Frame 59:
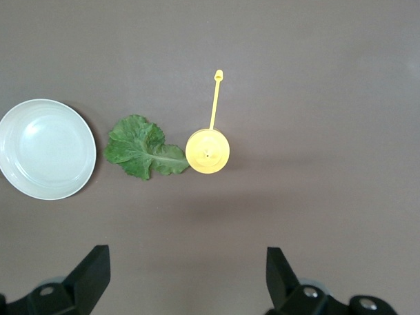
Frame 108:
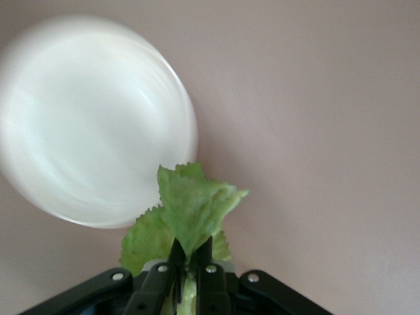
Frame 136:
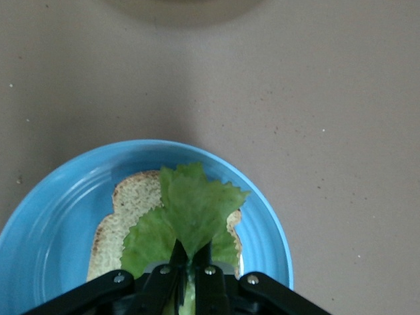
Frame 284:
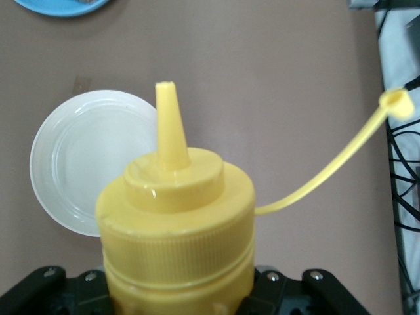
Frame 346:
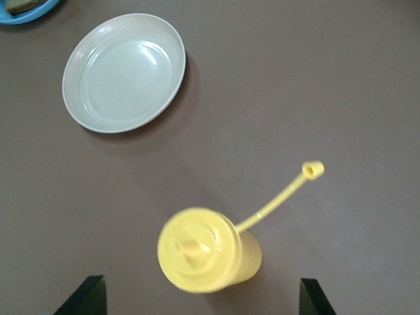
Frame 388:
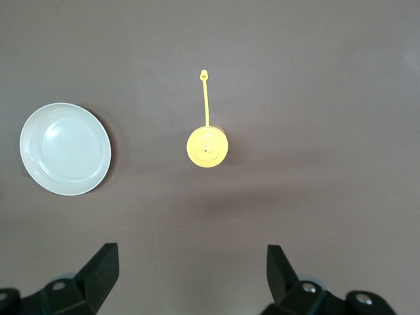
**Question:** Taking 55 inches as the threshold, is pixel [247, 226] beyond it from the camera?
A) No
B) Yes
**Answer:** A

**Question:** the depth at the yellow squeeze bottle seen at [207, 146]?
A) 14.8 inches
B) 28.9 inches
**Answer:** A

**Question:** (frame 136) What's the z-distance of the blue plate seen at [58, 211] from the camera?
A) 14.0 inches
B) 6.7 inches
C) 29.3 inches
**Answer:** B

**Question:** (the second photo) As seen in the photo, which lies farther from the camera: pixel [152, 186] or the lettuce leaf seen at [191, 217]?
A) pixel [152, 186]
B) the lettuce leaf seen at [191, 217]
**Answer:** A

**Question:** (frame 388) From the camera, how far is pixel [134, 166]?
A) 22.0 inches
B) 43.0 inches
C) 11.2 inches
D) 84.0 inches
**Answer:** A

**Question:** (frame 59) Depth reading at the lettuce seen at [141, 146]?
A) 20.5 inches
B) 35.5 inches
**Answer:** A

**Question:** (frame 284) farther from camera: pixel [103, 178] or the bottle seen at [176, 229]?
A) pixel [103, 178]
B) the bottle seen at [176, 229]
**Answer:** A

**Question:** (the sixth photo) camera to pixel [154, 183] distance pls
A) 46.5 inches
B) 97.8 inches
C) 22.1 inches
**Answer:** C

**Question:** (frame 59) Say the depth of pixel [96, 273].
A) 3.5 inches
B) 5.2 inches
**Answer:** B

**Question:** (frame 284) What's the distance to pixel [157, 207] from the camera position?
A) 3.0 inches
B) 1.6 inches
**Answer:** A

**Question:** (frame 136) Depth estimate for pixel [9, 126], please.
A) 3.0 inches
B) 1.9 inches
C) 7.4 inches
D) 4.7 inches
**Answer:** C

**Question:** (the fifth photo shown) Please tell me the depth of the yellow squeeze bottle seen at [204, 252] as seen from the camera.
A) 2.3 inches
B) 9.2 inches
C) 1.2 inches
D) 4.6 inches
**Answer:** B

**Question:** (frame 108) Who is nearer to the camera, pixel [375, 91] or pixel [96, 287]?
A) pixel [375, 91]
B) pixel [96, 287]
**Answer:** B

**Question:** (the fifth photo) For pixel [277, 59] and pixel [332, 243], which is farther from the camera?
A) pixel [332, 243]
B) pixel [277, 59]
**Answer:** B

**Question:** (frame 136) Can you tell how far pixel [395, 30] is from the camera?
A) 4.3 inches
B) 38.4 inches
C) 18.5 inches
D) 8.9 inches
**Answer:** D

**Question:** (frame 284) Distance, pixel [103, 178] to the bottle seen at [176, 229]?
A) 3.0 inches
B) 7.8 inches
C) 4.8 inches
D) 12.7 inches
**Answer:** D

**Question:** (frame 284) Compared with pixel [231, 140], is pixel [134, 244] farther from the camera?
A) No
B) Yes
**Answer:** A

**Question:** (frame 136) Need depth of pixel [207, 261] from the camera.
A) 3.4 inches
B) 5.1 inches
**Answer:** B

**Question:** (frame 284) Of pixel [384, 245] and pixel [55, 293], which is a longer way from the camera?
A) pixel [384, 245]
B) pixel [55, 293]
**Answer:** A

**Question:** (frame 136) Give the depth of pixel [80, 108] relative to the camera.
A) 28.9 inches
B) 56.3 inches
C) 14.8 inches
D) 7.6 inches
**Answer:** D

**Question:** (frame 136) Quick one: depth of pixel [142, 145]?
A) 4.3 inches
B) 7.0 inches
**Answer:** B

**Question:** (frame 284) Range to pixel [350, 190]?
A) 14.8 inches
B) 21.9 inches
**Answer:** A

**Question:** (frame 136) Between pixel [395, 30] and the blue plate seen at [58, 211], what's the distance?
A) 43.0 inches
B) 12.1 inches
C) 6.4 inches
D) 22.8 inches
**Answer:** B

